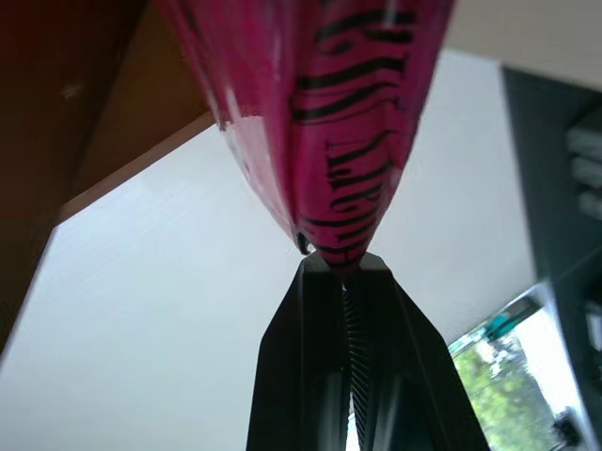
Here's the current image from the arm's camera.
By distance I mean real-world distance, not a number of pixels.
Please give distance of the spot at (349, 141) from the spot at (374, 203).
0.6 inches
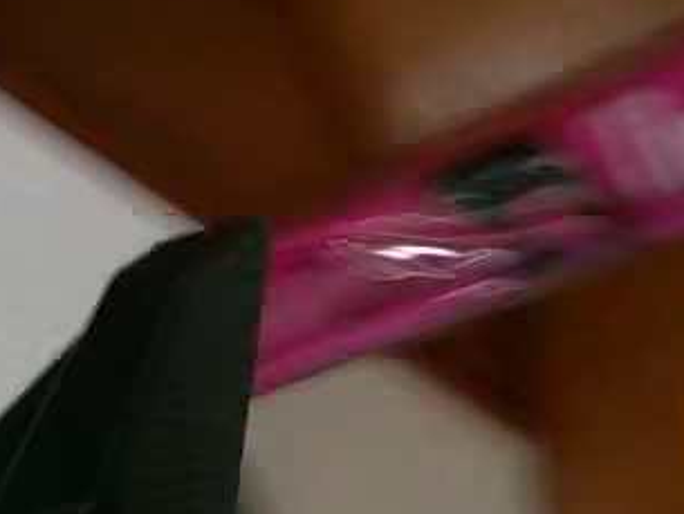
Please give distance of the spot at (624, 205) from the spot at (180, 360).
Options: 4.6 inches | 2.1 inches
4.6 inches
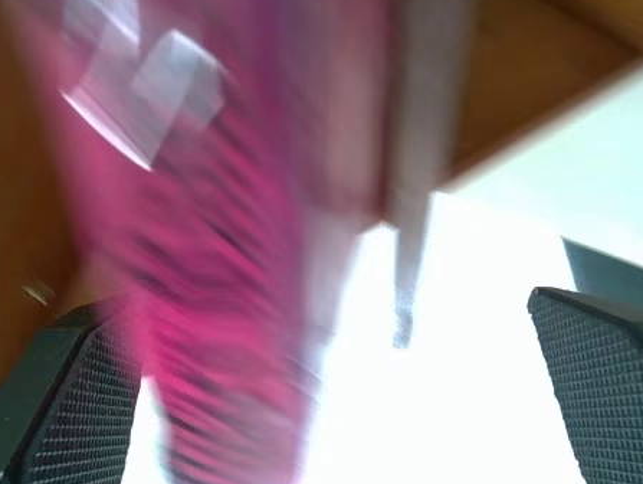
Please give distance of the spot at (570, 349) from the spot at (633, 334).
0.6 inches
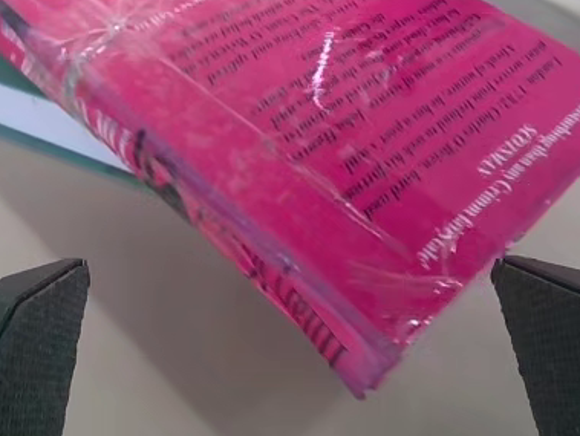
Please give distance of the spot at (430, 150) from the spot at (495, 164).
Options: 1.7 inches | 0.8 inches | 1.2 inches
0.8 inches
